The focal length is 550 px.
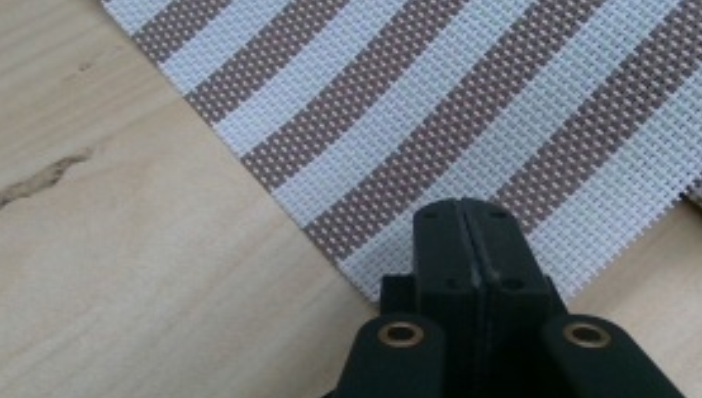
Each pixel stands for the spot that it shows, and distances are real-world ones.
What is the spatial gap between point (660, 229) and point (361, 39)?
82mm

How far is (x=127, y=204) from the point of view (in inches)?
4.87

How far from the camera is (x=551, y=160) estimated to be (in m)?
0.11

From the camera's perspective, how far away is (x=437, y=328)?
0.223ft

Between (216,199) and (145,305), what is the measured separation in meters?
0.03

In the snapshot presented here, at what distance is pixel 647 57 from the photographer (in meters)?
0.11

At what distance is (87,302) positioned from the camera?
114mm

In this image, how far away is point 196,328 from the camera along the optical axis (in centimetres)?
11.1

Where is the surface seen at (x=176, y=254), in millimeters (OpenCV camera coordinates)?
(-36, 12, 118)

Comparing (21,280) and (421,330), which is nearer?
(421,330)

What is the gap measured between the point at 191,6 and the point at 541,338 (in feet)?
0.40

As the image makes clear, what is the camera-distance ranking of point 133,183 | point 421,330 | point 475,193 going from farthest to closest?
point 133,183 > point 475,193 > point 421,330

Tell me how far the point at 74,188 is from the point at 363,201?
0.207 ft

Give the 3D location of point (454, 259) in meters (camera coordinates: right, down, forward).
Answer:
(0.015, 0.009, 0.080)

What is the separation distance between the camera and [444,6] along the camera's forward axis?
12.8 cm

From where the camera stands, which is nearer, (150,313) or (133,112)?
(150,313)

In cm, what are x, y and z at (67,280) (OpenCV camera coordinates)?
(-5.7, 1.6, 11.7)

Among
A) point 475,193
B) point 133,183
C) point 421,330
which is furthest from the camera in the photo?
point 133,183

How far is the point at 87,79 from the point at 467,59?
91 millimetres

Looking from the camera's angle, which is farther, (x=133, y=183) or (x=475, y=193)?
(x=133, y=183)

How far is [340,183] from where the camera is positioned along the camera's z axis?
0.12 meters

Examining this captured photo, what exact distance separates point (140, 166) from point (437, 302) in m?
0.08

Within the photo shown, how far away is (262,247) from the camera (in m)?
0.12
